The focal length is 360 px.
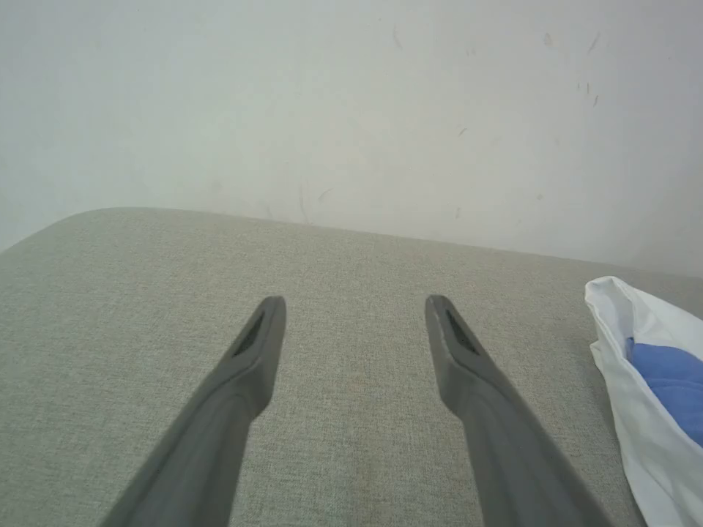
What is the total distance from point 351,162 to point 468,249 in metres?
0.262

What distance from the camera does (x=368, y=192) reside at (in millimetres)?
633

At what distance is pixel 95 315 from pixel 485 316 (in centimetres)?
33.8

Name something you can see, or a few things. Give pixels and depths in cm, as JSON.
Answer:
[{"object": "garment", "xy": [678, 381], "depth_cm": 19.8}]

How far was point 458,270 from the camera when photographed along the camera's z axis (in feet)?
1.342

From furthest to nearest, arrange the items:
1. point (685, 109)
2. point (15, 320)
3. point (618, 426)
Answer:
point (685, 109) → point (15, 320) → point (618, 426)

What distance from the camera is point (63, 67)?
1.878 ft

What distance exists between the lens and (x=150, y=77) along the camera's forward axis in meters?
0.581

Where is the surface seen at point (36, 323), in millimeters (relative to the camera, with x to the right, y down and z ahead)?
(-243, 46, 277)

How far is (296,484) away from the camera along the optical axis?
0.190 metres

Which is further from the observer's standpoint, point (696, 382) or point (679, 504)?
point (696, 382)

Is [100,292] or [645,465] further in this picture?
[100,292]

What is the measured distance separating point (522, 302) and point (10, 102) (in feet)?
2.731

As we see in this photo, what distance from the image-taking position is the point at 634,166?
1.824 ft

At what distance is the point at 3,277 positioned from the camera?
0.327 m

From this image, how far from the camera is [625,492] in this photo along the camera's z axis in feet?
0.650

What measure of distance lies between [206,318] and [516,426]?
0.277 metres

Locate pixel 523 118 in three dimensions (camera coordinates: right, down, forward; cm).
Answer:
(26.7, -22.7, 54.8)
